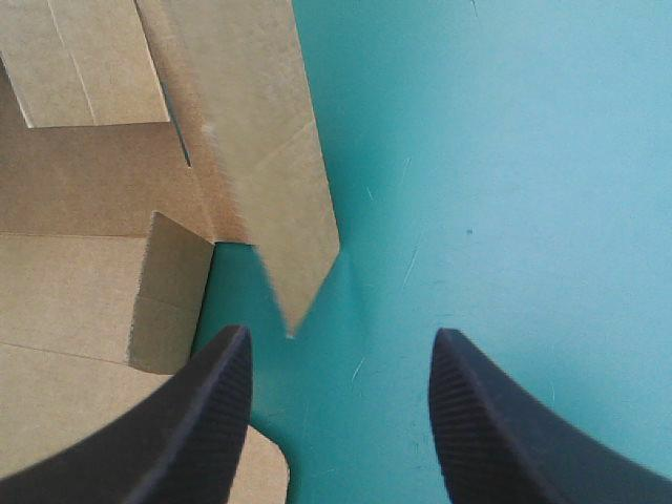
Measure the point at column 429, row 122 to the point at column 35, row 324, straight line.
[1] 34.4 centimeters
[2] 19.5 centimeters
1
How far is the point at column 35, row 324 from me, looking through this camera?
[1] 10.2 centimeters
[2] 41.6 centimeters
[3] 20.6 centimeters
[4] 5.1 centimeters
2
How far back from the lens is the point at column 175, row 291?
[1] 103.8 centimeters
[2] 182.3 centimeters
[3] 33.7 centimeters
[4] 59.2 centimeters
3
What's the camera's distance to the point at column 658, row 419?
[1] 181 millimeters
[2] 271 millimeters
2
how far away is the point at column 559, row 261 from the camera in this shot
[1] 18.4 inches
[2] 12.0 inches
2
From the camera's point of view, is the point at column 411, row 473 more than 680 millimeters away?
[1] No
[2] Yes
1
